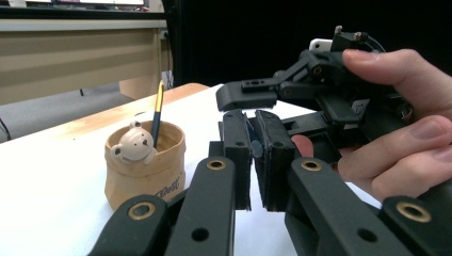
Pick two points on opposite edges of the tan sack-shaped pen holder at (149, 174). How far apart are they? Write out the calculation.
Actual size ≈ 7.2 cm
Opposite edges: (107, 165), (183, 165)
Apparent size = 183 − 107 = 76 px
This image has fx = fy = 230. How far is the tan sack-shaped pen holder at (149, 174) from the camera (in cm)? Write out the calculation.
Depth = focal length × actual size / apparent size = 230 × 7.2 / 76 = 21.8 cm
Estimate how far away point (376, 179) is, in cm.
14.7
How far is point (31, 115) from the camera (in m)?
1.771
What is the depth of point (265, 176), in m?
0.089
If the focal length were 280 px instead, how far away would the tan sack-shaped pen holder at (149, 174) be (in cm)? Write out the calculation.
Depth = focal length × actual size / apparent size = 280 × 7.2 / 76 = 26.5 cm
